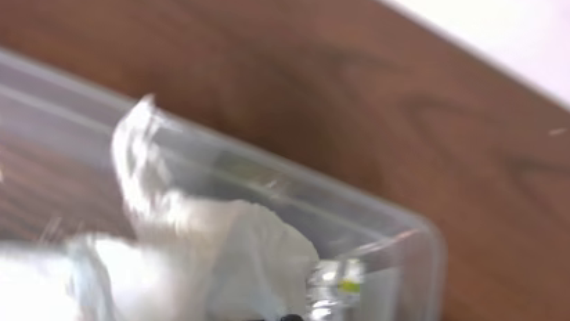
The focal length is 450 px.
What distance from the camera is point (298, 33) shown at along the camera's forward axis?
1.296ft

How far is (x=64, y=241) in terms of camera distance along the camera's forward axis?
28.1cm

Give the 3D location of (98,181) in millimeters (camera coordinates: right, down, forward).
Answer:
(-126, 15, 301)

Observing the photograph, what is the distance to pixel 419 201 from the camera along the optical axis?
365 millimetres

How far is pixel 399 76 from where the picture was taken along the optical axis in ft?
1.337

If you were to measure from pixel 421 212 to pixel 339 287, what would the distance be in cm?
10.7

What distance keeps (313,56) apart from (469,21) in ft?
0.502

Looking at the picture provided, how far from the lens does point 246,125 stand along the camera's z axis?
0.348 meters

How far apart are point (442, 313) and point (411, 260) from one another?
0.345 feet

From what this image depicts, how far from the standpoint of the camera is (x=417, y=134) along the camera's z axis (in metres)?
0.389

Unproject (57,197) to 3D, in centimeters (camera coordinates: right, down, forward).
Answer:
(-15.0, 2.4, 29.0)

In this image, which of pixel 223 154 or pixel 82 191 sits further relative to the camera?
pixel 82 191

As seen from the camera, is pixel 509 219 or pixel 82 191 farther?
pixel 509 219

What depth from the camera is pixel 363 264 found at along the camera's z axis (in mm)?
299

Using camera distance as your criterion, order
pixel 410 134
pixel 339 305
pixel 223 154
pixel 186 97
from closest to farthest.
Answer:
pixel 223 154, pixel 339 305, pixel 186 97, pixel 410 134

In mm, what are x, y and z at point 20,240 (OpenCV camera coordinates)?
(-166, 50, 275)

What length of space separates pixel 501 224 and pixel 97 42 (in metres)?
0.357

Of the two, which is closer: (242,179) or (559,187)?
(242,179)

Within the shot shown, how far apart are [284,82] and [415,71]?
0.422 ft

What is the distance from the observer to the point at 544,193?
40.3cm

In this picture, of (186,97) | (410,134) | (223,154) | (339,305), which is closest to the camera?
(223,154)

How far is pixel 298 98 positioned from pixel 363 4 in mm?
128

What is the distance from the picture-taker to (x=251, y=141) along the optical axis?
1.129 ft
